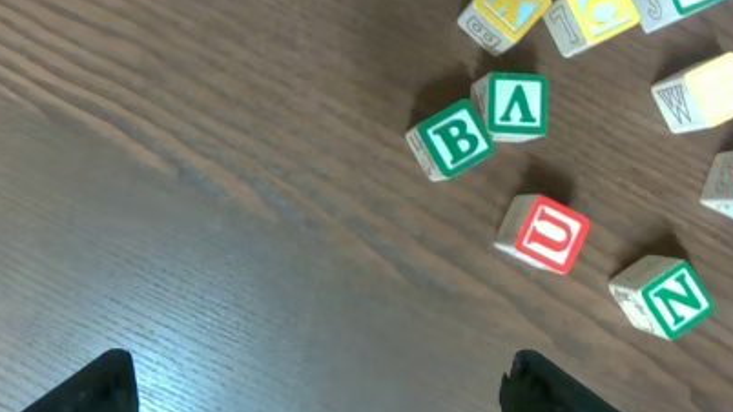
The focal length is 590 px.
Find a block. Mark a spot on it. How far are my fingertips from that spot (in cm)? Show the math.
Where the fingertips would meet: pixel (310, 385), depth ≈ 9.5 cm
Block: pixel (706, 93), depth ≈ 29.5 cm
Forward = object depth − fingertip depth = 29.5 − 9.5 = 20.0 cm
Right of the fingertips ≈ 19.7 cm
Down from the fingertips ≈ -7.5 cm
Straight-line distance = √(forward² + right² + down²) = √(20.0² + 19.7² + (-7.5)²) = 29.1 cm
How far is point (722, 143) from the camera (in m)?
0.325
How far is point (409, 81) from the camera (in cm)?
32.0
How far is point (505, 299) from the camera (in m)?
0.316
